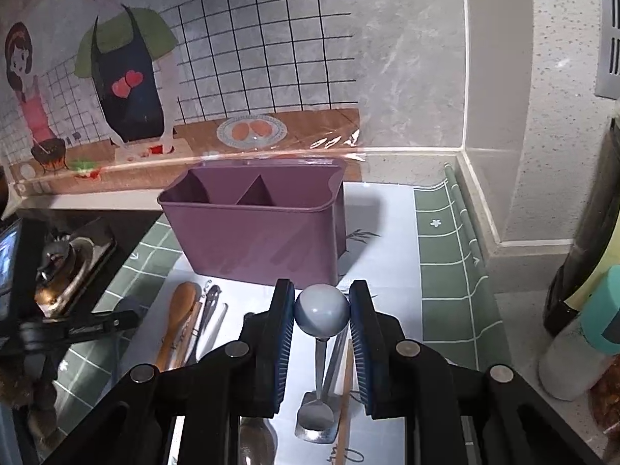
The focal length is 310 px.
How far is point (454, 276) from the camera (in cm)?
30.0
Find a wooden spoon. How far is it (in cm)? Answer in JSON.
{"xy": [185, 295], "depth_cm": 32.1}
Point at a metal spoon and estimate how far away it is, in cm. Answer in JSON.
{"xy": [256, 442], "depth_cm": 18.9}
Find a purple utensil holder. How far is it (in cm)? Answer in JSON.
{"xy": [264, 222], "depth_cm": 27.4}
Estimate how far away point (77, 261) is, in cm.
38.0
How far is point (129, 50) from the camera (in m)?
0.399
